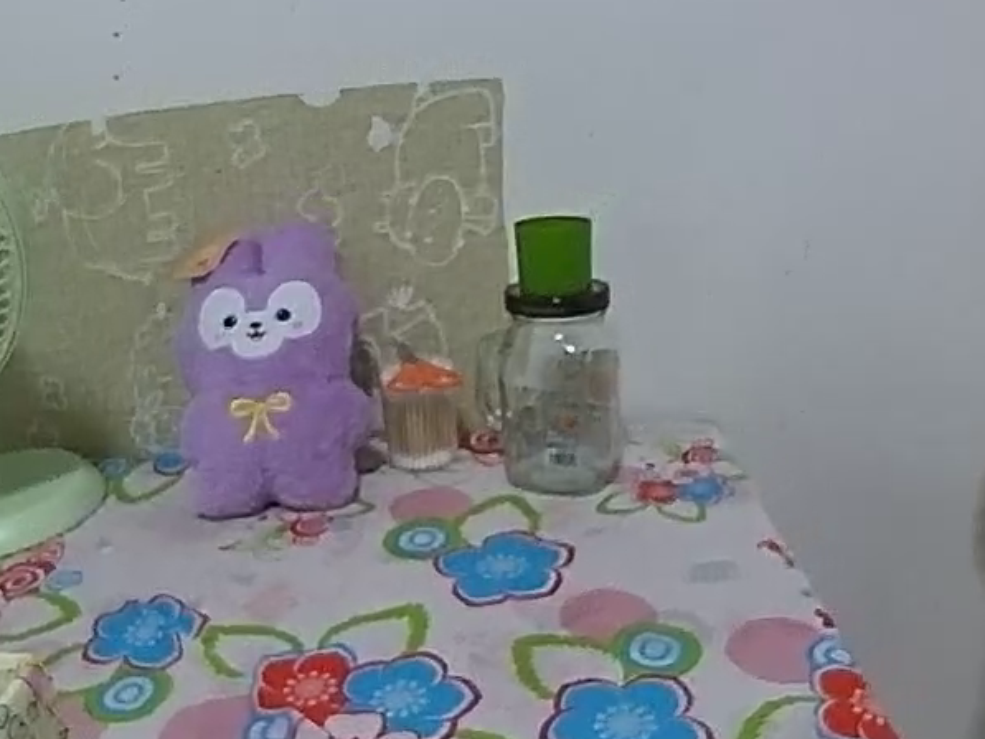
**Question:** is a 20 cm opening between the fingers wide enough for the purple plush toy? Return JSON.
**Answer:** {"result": true}

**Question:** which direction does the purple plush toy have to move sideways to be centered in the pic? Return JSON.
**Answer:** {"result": "right"}

